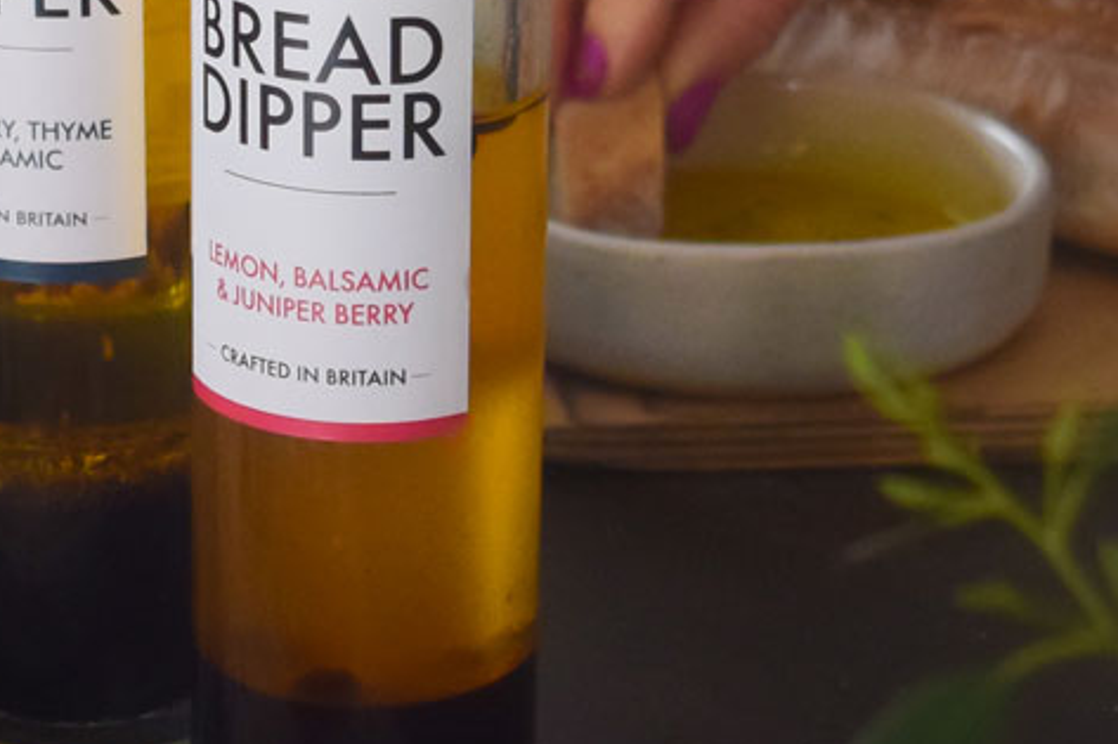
how long the small white ceramic dish seen at <814, 277> is? I need it in millimetres. Use a full sentence. Answer: Judging from the image, the small white ceramic dish seen at <814, 277> is about 100 mm long.
What's the depth to the small white ceramic dish seen at <814, 277>? I need it in millimetres. Use a full sentence. Answer: In camera coordinates, the small white ceramic dish seen at <814, 277> has a depth of 888 mm.
